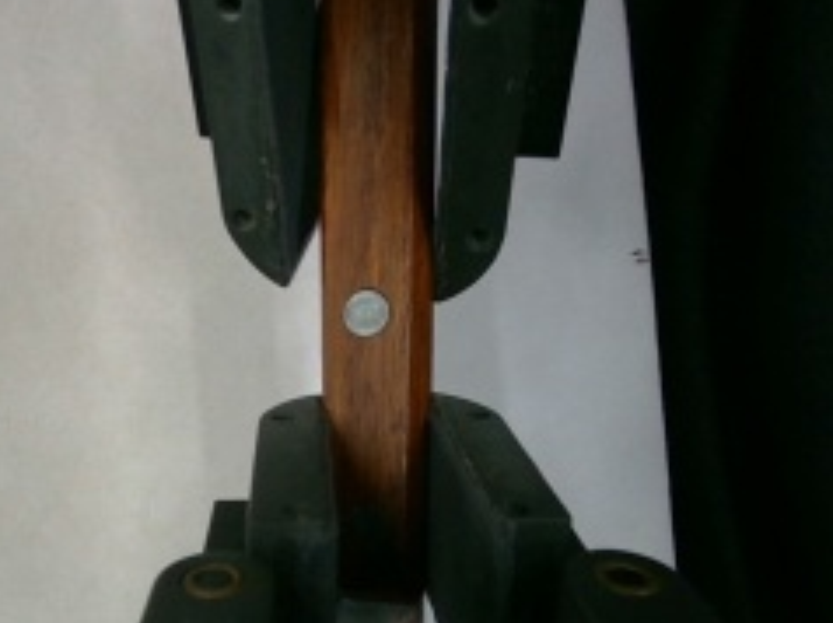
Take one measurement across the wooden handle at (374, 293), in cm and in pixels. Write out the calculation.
Actual size ≈ 1.2 cm
Edges: (323, 293), (432, 293)
Apparent size = 432 − 323 = 109 px
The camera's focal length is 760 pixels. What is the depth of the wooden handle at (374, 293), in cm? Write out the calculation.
Distance = focal length × actual size ÷ apparent size = 760 × 1.2 ÷ 109 = 8.4 cm
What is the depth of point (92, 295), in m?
0.156
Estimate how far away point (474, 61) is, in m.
0.083
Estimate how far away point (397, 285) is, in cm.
8.5
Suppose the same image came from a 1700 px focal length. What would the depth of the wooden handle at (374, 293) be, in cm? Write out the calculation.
Distance = focal length × actual size ÷ apparent size = 1700 × 1.2 ÷ 109 = 18.7 cm
